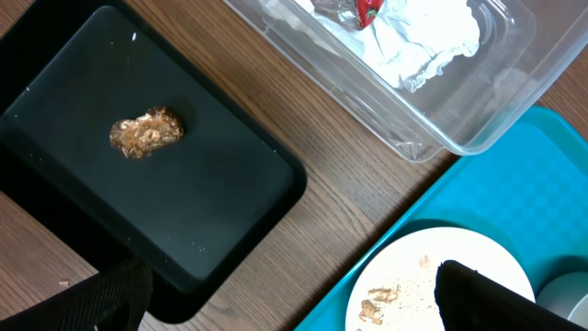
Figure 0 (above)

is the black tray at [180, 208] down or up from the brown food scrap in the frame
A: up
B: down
B
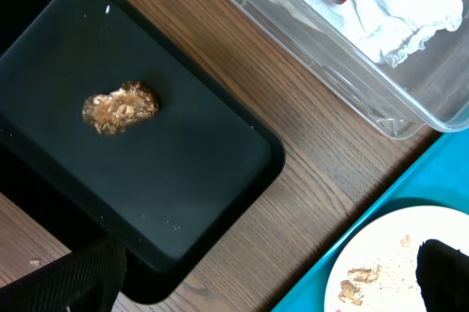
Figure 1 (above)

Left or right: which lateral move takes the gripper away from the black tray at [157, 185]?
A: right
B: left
A
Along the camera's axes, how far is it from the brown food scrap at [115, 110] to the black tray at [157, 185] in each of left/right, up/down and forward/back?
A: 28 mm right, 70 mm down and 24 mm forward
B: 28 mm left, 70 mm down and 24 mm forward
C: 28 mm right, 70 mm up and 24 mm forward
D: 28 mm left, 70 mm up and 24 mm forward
A
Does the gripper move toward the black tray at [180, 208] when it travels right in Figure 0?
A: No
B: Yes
A
